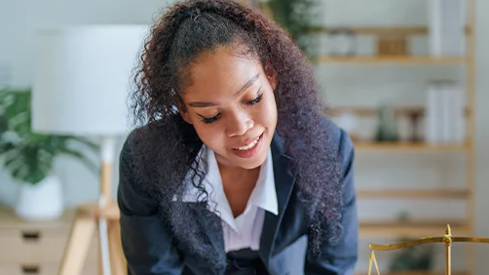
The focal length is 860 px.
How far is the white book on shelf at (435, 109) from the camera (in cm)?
360.4
